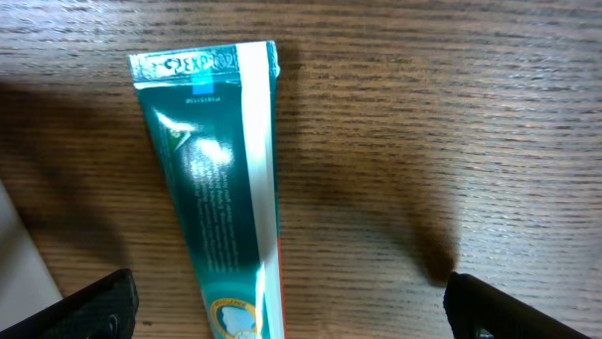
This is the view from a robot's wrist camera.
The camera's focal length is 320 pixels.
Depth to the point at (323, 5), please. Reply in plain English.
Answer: The camera depth at the point at (323, 5) is 69 mm.
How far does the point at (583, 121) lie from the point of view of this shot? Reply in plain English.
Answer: In this image, the depth of the point at (583, 121) is roughly 78 mm.
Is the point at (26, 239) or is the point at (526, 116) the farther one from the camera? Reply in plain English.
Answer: Comparing how far the point at (26, 239) and the point at (526, 116) are from the camera, the farther is the point at (26, 239).
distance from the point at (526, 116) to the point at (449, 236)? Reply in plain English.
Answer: The Euclidean distance from the point at (526, 116) to the point at (449, 236) measures 37 mm.
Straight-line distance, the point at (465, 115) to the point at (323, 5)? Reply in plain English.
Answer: Measured in 3D, the distance from the point at (465, 115) to the point at (323, 5) is 43 mm.
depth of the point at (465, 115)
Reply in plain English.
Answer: The estimated depth of the point at (465, 115) from the camera is 78 mm.
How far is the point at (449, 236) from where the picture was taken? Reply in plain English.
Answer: The z-distance from the camera to the point at (449, 236) is 93 mm.
